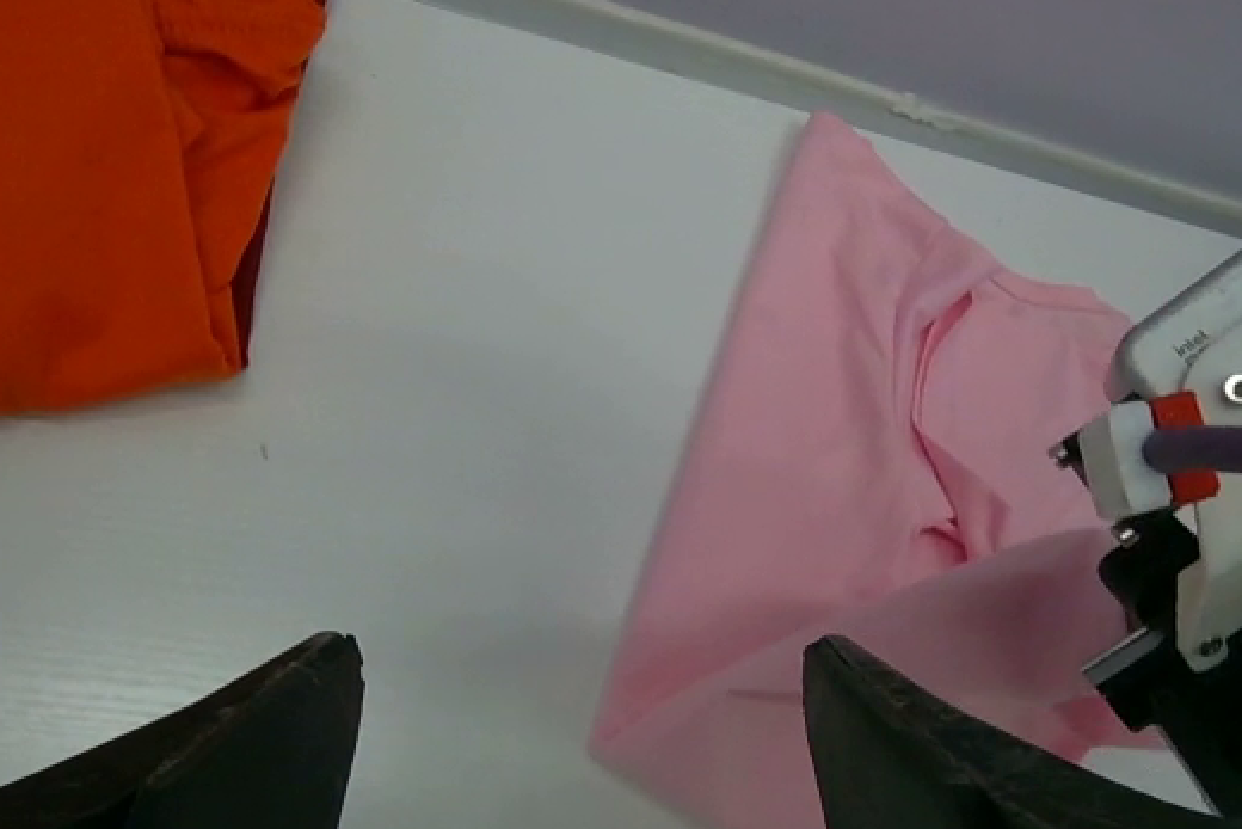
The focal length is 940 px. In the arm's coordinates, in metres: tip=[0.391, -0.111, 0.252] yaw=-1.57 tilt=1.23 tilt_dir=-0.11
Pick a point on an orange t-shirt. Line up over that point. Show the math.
Orange t-shirt: at (70, 127)
Spot straight below the gripper: (425, 775)
Error right in the image ~ -0.144 m
Error up in the image ~ 0.213 m
Image right, in the arm's axes = (cos(yaw), sin(yaw)) = (cos(-1.57), sin(-1.57)) = (0.001, -1.000)
Image up, in the arm's axes = (-sin(yaw), cos(yaw)) = (1.000, 0.001)
Move = error right * image right + error up * image up = -0.144 * (0.001, -1.000) + 0.213 * (1.000, 0.001) = (0.213, 0.144) m
Goal = tip + move = (0.391, -0.111) + (0.213, 0.144) = (0.604, 0.033) m
Distance to move = sqrt(0.213**2 + 0.144**2) = 0.257 m
Already lined up (within 0.02 m)? 0.257 >= 0.02, so no
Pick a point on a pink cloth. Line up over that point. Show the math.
Pink cloth: at (865, 493)
Spot straight below the gripper: (425, 775)
Error right in the image ~ 0.201 m
Error up in the image ~ 0.137 m
Image right, in the arm's axes = (cos(yaw), sin(yaw)) = (cos(-1.57), sin(-1.57)) = (0.001, -1.000)
Image up, in the arm's axes = (-sin(yaw), cos(yaw)) = (1.000, 0.001)
Move = error right * image right + error up * image up = 0.201 * (0.001, -1.000) + 0.137 * (1.000, 0.001) = (0.137, -0.201) m
Goal = tip + move = (0.391, -0.111) + (0.137, -0.201) = (0.528, -0.312) m
Distance to move = sqrt(0.137**2 + (-0.201)**2) = 0.243 m
Already lined up (within 0.02 m)? 0.243 >= 0.02, so no
